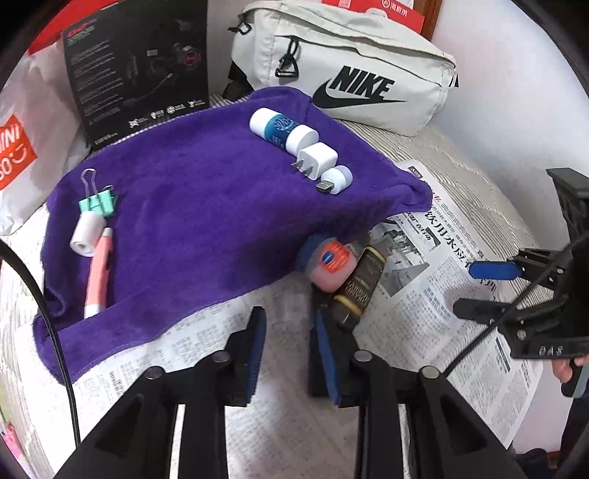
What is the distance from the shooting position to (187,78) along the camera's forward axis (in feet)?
0.757

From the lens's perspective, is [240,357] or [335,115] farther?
[335,115]

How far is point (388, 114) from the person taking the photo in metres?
0.278

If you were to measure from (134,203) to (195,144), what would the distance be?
0.333ft

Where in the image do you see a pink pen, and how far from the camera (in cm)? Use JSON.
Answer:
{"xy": [98, 274], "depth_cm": 12.7}

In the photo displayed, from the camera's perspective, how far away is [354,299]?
0.141m

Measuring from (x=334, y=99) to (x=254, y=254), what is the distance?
27.2cm

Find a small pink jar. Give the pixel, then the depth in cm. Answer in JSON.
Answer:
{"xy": [330, 263], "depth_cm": 13.8}

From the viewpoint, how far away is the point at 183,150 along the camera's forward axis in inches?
8.68

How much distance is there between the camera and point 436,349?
140 mm

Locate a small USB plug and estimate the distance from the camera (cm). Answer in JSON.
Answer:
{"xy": [335, 179], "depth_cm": 19.0}

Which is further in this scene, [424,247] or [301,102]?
[301,102]

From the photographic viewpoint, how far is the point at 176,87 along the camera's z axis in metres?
0.234

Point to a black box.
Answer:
[139, 62]

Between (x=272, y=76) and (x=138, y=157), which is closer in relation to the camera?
(x=138, y=157)

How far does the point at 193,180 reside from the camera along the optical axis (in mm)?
198

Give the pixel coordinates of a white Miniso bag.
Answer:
(22, 147)

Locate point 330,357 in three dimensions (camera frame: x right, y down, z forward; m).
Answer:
(0.015, 0.040, 0.082)

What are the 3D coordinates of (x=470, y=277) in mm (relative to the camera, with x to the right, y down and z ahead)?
(184, 22, 178)

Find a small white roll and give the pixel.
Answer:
(87, 238)

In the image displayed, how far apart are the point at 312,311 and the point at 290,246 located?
48 mm

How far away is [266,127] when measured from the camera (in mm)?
215

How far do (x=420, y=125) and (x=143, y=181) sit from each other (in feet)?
1.386
